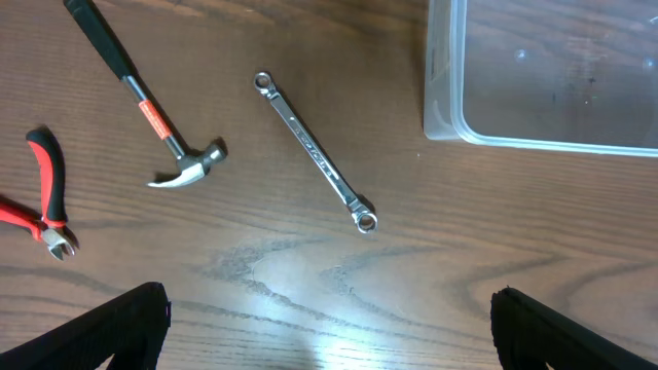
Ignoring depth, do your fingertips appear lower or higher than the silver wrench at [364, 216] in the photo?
Lower
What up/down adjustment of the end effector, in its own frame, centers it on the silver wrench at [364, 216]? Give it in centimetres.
8.2 cm down
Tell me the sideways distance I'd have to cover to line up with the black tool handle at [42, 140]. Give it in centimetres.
24.3 cm left
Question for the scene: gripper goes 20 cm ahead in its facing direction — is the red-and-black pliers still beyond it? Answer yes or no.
No
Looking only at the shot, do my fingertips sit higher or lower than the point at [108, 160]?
Lower
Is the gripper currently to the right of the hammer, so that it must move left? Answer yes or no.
Yes
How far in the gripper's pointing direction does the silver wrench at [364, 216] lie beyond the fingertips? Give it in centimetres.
18.2 cm
